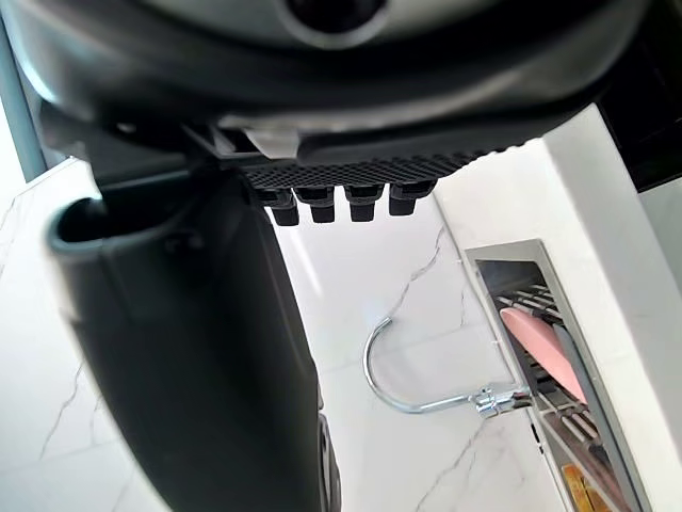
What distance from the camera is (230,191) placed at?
0.054m

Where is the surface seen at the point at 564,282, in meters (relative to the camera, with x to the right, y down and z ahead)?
(0.194, 0.017, 0.289)

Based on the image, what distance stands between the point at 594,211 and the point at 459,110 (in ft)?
0.753

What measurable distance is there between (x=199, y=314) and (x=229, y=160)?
0.101 ft

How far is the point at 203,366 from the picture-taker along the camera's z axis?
5.0cm

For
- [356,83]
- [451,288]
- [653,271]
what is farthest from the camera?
[451,288]

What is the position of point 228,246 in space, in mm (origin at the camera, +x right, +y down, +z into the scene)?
(-19, -3, 52)

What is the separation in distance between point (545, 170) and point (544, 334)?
28.0cm

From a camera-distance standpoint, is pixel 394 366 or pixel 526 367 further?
pixel 394 366

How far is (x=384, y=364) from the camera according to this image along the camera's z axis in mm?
787

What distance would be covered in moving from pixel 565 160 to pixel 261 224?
243 millimetres

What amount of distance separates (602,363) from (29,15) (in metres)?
0.367

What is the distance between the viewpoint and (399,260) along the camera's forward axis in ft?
2.563

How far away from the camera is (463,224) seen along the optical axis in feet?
2.168

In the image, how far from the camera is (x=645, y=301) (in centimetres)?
21.5

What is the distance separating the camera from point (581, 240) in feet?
0.772

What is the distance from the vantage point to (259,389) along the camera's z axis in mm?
56

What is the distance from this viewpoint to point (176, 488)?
5.5 cm

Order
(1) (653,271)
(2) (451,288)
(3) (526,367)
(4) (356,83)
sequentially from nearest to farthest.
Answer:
(4) (356,83) → (1) (653,271) → (3) (526,367) → (2) (451,288)

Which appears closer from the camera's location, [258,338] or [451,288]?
[258,338]

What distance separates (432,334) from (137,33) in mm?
788

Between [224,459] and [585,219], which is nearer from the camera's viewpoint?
[224,459]

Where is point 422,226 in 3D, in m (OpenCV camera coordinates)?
(0.180, -0.086, 0.770)
